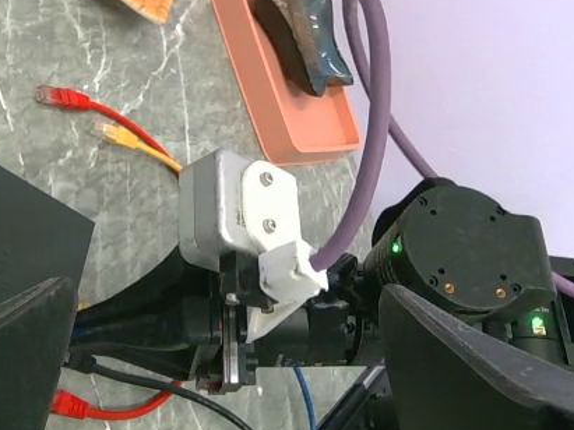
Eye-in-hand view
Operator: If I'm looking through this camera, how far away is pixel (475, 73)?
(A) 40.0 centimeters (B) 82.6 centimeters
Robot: B
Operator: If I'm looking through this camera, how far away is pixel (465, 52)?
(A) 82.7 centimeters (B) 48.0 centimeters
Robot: A
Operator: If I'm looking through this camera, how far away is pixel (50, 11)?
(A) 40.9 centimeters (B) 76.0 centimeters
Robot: A
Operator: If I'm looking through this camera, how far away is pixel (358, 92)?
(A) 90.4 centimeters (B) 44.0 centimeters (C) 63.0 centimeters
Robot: A
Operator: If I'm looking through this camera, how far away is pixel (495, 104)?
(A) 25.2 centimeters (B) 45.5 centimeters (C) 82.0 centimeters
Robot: C
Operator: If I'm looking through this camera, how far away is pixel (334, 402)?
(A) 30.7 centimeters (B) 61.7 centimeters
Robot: B
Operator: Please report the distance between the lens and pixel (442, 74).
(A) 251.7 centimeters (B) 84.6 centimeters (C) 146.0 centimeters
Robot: B
